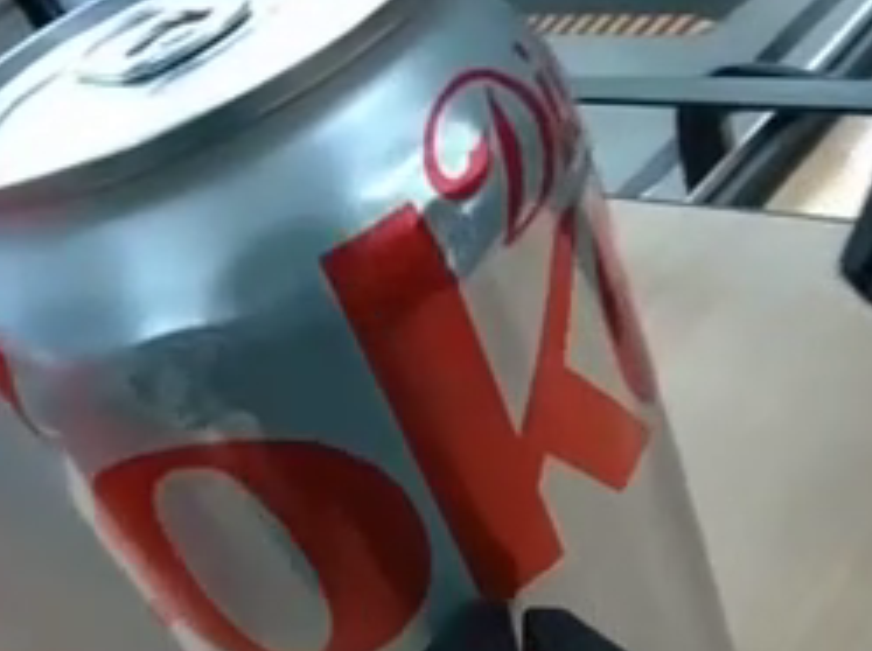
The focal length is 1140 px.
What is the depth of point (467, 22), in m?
0.102
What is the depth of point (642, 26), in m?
2.709
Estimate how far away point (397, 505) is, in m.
0.103
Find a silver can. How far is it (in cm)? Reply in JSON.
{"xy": [257, 183], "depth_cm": 9.3}
